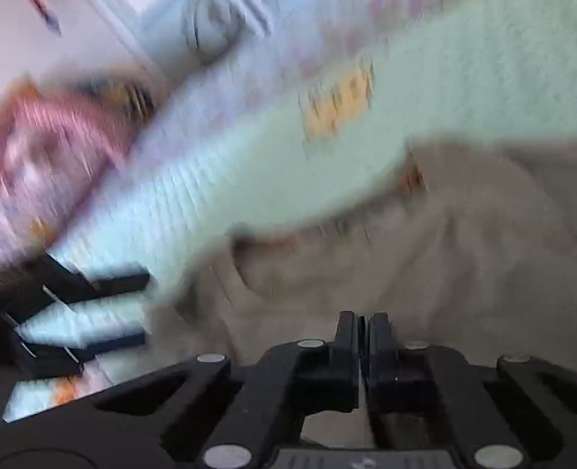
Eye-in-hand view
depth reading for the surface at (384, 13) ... 55 centimeters
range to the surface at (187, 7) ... 209 centimeters
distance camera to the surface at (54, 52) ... 191 centimeters
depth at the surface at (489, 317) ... 15 centimeters
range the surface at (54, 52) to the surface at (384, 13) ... 195 centimeters
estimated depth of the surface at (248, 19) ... 206 centimeters
